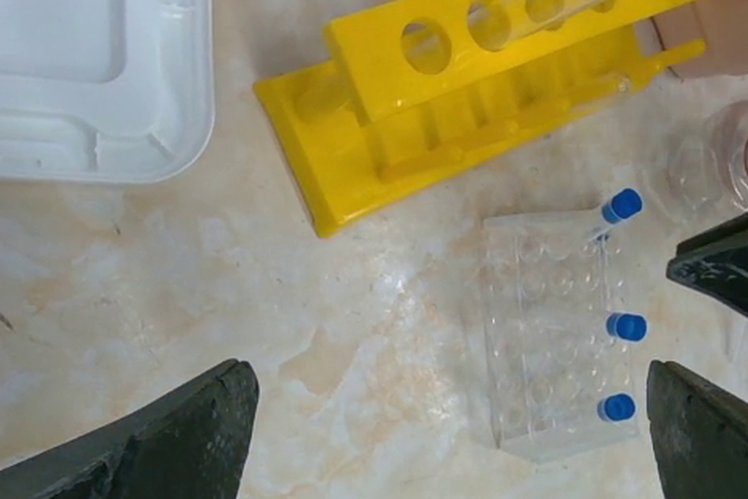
(1) Which direction, left or right in the image, do you nudge the blue cap at (617, 409) to move it nearer the white lid at (61, 94)? Answer in JSON.
Solution: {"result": "left"}
(2) Which way would a fan aimed from the blue cap at (617, 409) at the white lid at (61, 94) push the air, left or right as seen by the camera? Answer in JSON.
Solution: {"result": "left"}
(3) Sweeping upward from the bottom border of the picture, would the white lid at (61, 94) be reached after the blue cap at (617, 409)? Answer in JSON.
Solution: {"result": "yes"}
